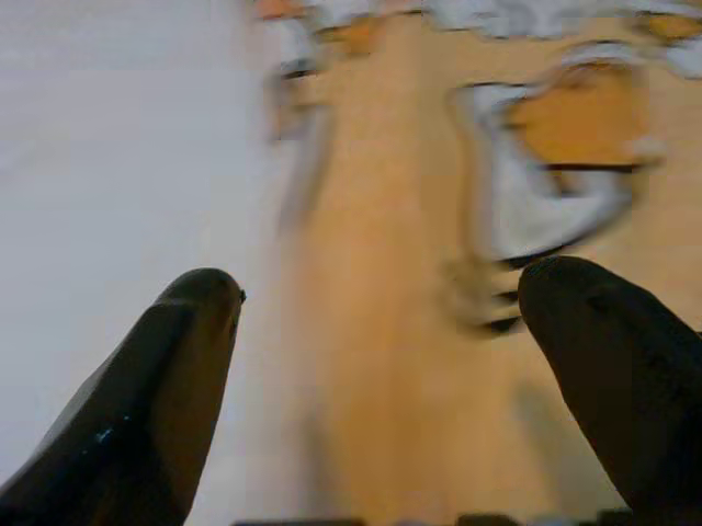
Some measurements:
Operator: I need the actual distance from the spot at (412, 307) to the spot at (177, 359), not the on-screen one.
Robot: It comes to 0.124 meters.
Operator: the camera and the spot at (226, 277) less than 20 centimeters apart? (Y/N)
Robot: Y.
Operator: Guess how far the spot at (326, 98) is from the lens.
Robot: Roughly 0.279 meters from the viewpoint.
